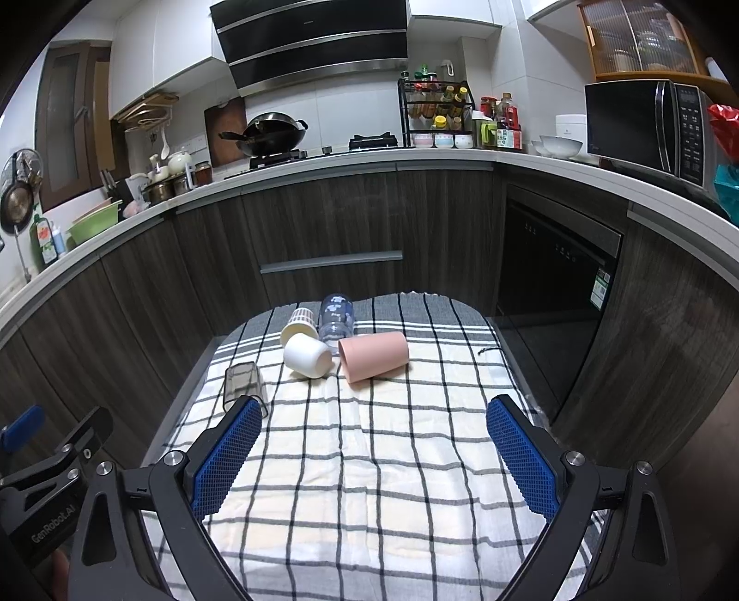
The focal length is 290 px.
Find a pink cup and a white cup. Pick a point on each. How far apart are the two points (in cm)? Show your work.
Pink cup: pixel (368, 355), depth ≈ 43.1 cm
White cup: pixel (306, 355), depth ≈ 44.6 cm
Gap across the image ≈ 10.0 cm
Depth gap = 44.6 - 43.1 = 1.5 cm
Total distance = √(gap across the image² + depth gap²) = √(10.0² + 1.5²) = 10.1 cm
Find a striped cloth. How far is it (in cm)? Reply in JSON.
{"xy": [378, 489], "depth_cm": 29.8}
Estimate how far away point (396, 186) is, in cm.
91.5
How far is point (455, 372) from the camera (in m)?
0.46
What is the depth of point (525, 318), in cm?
87.1
